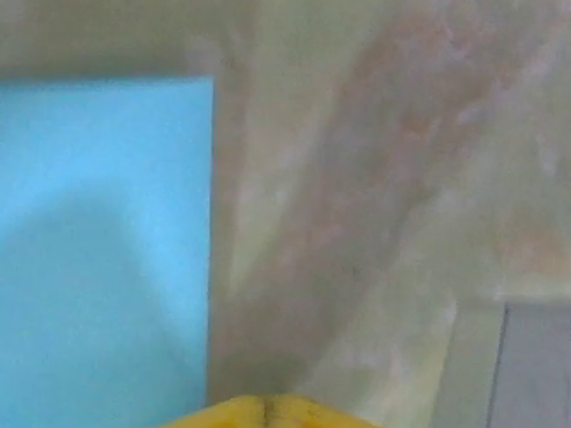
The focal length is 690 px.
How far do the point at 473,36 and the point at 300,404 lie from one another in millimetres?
204

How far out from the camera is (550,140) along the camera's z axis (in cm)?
31.6

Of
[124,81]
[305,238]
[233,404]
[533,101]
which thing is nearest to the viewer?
[233,404]

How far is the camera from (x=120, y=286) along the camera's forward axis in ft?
0.57

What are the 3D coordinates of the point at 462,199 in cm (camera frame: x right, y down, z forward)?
(6.9, -0.6, 27.5)

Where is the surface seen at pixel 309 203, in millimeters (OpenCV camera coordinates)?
(7, -4, 214)

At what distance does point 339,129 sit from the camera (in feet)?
0.71

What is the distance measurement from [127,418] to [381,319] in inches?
4.08

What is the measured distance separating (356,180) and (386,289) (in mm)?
46

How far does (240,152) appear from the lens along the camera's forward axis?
192 millimetres

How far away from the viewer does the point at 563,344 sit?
119 mm

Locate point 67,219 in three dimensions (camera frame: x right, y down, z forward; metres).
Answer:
(-0.051, 0.001, 0.159)

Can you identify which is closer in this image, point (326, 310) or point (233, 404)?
point (233, 404)

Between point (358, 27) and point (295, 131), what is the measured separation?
4.1 cm

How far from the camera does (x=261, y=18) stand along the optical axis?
188mm

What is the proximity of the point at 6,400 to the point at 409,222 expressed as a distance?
0.15 metres

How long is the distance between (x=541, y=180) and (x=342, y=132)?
0.457 ft

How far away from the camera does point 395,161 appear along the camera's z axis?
0.790 ft

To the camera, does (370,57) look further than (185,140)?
Yes

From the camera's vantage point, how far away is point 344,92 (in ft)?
0.71

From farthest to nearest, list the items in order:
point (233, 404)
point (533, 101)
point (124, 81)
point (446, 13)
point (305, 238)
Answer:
point (533, 101)
point (446, 13)
point (305, 238)
point (124, 81)
point (233, 404)

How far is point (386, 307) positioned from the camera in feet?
0.83

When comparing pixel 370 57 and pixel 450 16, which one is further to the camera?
pixel 450 16
